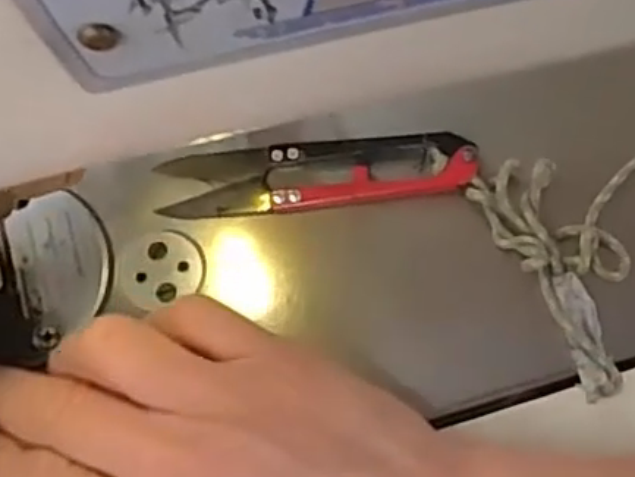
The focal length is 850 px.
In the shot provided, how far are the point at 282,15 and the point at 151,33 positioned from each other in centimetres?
1.4

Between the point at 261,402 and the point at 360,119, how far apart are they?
10.9cm

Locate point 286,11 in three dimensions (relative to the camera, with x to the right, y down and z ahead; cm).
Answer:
(-0.3, -2.6, 10.0)

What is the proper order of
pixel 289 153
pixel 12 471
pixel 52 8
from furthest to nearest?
pixel 289 153 > pixel 12 471 > pixel 52 8

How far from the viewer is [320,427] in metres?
0.234

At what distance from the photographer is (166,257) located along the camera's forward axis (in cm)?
29.6

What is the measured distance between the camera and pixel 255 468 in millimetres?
225

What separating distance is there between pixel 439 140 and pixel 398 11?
18.0cm

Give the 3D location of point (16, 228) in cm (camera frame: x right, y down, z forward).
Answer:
(-9.7, -0.3, 30.4)

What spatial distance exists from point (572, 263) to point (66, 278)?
0.165 metres

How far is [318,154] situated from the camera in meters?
0.290

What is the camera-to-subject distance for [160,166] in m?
0.299

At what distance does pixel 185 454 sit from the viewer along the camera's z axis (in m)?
0.227

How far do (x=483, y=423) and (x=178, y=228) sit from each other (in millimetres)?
120

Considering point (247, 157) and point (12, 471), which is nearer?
point (12, 471)

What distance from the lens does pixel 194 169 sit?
0.979ft

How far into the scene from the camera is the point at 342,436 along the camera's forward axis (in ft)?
0.764

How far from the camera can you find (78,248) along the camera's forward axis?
0.301 meters

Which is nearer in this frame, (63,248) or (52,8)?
(52,8)

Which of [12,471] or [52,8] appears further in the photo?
[12,471]

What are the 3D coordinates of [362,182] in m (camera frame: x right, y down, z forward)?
(0.016, -0.019, 0.287)

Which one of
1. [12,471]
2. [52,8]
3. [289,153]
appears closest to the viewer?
[52,8]

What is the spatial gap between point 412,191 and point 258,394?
8.6 centimetres
